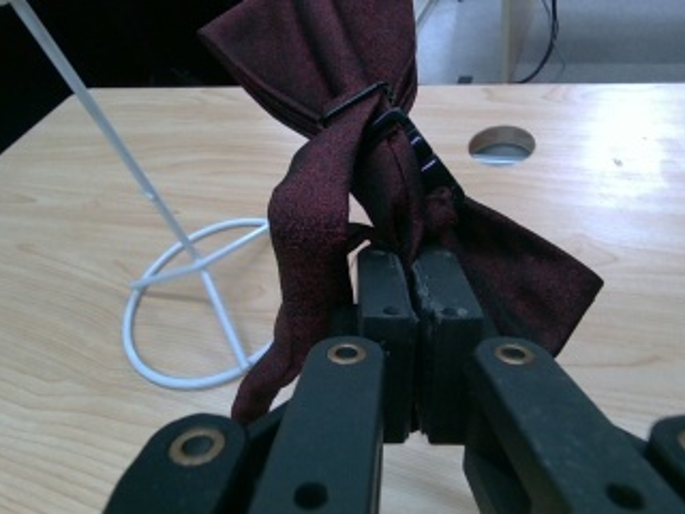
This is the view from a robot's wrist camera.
camera to the spot at <476, 48> distance pls
Measure in inches. Round it. Spell it out. sixty-seven inches
Quick one: depth of the spot at <482, 378> in inches? Round it. Spell it out. three inches
camera to the spot at <347, 326> distance pls
Measure in inches. Round it. Spell it out. three inches
I'm trying to figure out if the spot at <56, 168> or the spot at <559, 288> is closer to the camera. Which? the spot at <559, 288>
